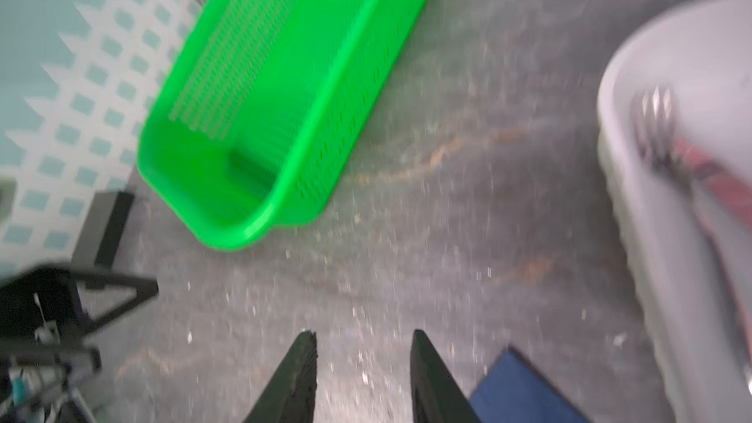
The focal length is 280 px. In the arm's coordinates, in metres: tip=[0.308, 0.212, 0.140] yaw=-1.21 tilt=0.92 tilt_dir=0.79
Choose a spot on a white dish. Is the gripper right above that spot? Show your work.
White dish: at (687, 58)
Where the gripper would land: (450, 320)
Gap right in the image ≈ 0.161 m
Gap up in the image ≈ 0.141 m
Image right, in the arm's axes = (cos(yaw), sin(yaw)) = (cos(-1.21), sin(-1.21)) = (0.353, -0.936)
Image up, in the arm's axes = (-sin(yaw), cos(yaw)) = (0.936, 0.353)
Move = gap right × image right + gap up × image up = 0.161 × (0.353, -0.936) + 0.141 × (0.936, 0.353) = (0.189, -0.101) m
Target = tip + move = (0.308, 0.212) + (0.189, -0.101) = (0.497, 0.111) m
Length of the move = √(0.189² + (-0.101)²) = 0.214 m
Lined up (within 0.02 m)? 0.214 ≥ 0.02, so no
